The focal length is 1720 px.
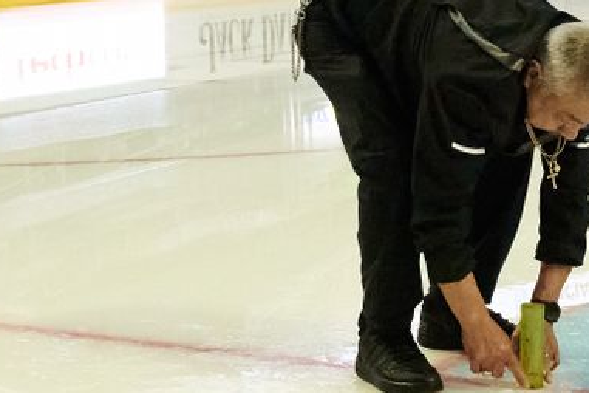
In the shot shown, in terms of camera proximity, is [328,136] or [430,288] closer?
[430,288]

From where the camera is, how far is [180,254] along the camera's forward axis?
4.90 m

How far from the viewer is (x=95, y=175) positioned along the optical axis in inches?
250

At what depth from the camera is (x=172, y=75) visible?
9.81 metres

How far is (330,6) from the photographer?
3.35 metres

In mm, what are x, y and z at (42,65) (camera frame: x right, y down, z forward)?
(-1530, -793, 10439)

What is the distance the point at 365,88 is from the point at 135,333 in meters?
1.01

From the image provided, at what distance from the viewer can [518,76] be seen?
9.69 feet

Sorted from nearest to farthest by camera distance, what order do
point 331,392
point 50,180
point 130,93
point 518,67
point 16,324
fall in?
point 518,67 → point 331,392 → point 16,324 → point 50,180 → point 130,93

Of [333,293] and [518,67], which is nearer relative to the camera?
[518,67]

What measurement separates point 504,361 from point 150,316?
1151mm

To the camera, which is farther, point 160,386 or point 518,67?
point 160,386

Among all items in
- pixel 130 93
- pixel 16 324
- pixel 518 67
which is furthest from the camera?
pixel 130 93

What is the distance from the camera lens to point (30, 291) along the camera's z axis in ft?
14.6

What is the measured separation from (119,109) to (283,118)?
3.02 ft

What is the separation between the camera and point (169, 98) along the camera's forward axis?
8702 mm

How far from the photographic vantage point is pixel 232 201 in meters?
5.72

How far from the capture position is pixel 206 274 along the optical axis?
4.61 m

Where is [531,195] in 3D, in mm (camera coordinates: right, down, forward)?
(805, -3, 5859)

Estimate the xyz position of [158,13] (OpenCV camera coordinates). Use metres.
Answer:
(-1.16, -1.56, 14.61)

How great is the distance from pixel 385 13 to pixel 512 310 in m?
1.13

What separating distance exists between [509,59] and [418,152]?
0.25m

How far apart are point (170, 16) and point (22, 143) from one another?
7.13 meters
